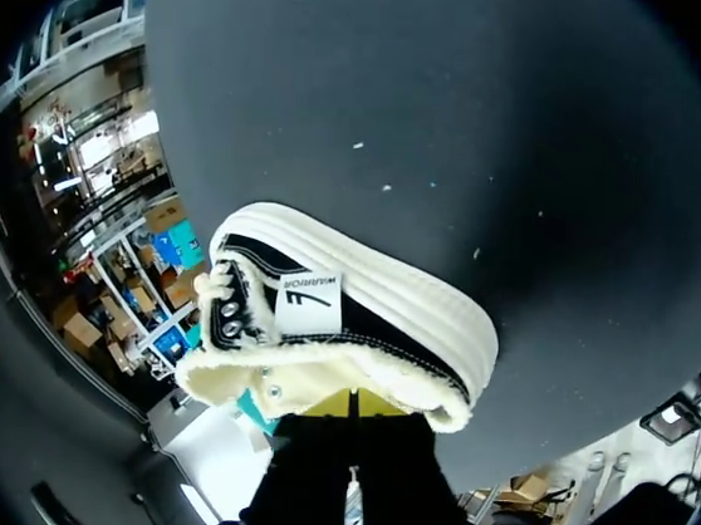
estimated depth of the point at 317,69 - 10.6 centimetres
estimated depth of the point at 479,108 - 7.4 centimetres
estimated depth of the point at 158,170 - 211.5 centimetres
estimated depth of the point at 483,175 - 8.7 centimetres
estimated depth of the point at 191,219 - 45.1 centimetres
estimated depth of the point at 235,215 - 21.1 centimetres
